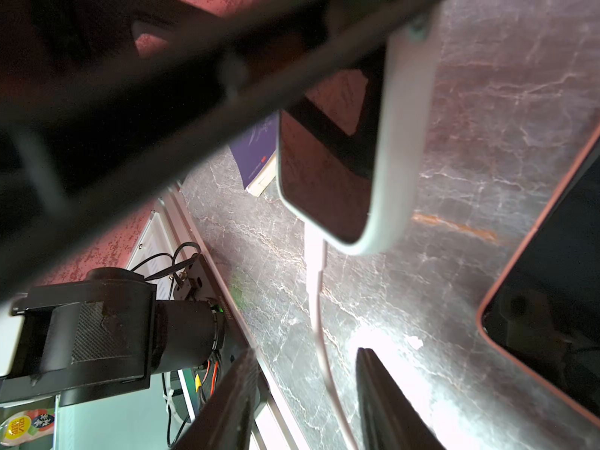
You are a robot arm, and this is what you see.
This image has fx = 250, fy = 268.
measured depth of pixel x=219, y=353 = 26.7 cm
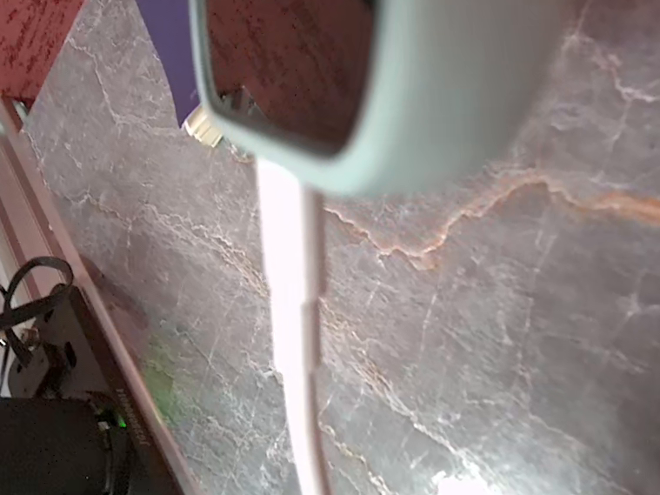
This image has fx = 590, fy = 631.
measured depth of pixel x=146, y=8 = 32.7 cm
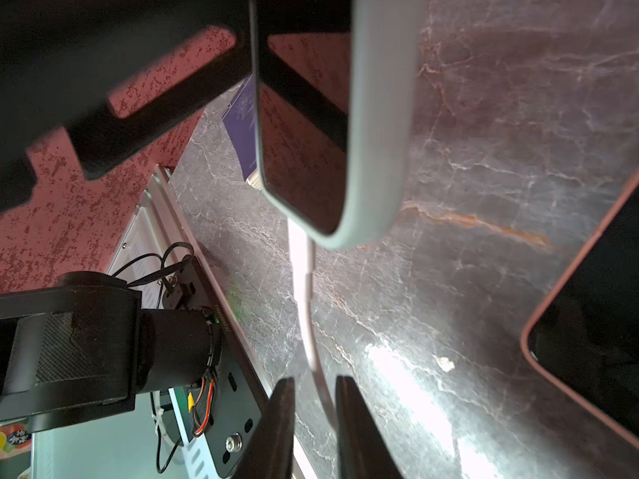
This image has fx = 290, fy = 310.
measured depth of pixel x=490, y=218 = 16.1 cm
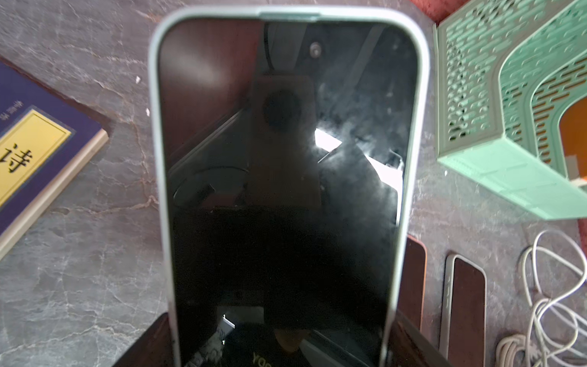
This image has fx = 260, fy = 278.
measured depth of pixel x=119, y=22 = 22.3 cm
